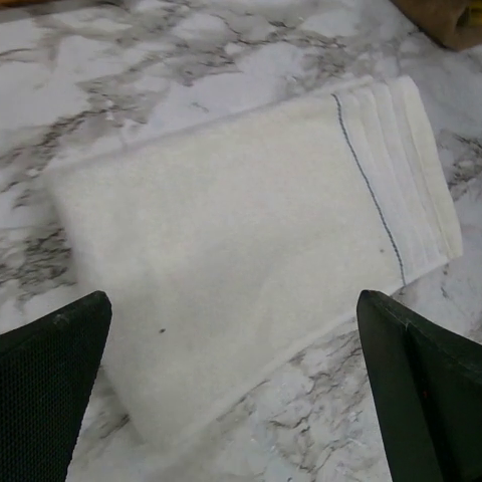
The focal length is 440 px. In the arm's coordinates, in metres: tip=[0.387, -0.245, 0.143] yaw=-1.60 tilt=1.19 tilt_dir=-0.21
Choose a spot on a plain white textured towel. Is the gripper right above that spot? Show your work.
Plain white textured towel: pixel (277, 210)
Spot straight below the gripper: (162, 328)
Error right in the image ~ 0.072 m
Error up in the image ~ 0.080 m
Image right, in the arm's axes = (cos(yaw), sin(yaw)) = (cos(-1.60), sin(-1.60)) = (-0.029, -1.000)
Image up, in the arm's axes = (-sin(yaw), cos(yaw)) = (1.000, -0.029)
Move = error right * image right + error up * image up = 0.072 * (-0.029, -1.000) + 0.080 * (1.000, -0.029) = (0.078, -0.074) m
Goal = tip + move = (0.387, -0.245) + (0.078, -0.074) = (0.465, -0.319) m
Distance to move = sqrt(0.078**2 + (-0.074)**2) = 0.108 m
Lined up (within 0.02 m)? 0.108 >= 0.02, so no
